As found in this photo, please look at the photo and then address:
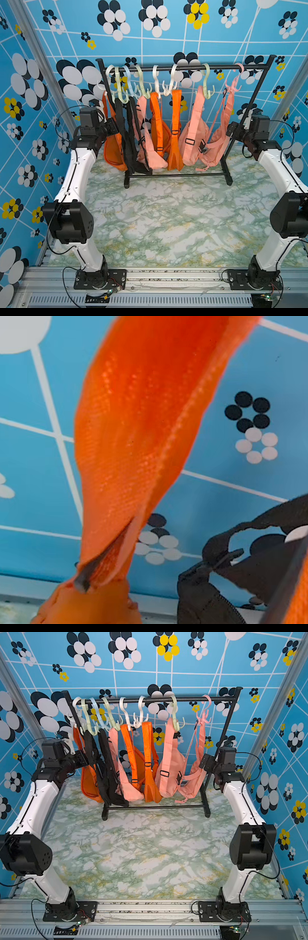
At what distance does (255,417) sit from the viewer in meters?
0.33

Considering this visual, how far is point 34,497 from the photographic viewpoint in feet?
1.41

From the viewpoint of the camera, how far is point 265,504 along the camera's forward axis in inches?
15.32

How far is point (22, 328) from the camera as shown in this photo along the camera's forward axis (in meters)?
0.32

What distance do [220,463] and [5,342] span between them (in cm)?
17.2

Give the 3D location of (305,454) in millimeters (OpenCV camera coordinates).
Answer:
(138, -17, 341)

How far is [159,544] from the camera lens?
45.2 centimetres

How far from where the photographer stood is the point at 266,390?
1.013ft

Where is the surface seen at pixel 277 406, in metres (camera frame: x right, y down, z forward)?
(0.102, -0.052, 0.317)

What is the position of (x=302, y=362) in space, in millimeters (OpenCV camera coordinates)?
(111, -80, 288)

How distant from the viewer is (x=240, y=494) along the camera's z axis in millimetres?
387

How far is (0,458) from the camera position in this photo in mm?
404

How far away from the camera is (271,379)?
30.2cm
